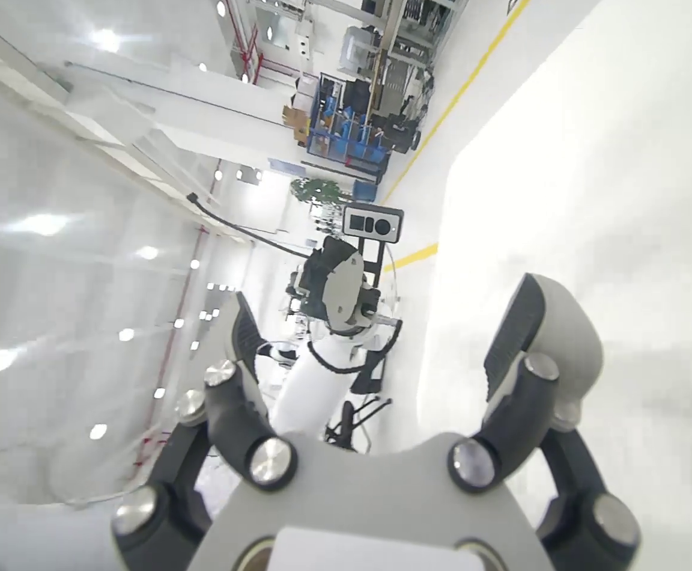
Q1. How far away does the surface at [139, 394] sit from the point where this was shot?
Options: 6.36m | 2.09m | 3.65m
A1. 6.36m

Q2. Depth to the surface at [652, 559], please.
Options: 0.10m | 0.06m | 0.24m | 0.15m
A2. 0.15m

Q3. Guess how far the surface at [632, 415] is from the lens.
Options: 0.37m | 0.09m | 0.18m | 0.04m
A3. 0.18m

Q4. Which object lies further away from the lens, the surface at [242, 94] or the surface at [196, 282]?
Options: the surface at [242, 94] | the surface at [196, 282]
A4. the surface at [196, 282]

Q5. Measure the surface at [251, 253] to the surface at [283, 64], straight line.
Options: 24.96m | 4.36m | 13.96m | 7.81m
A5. 4.36m

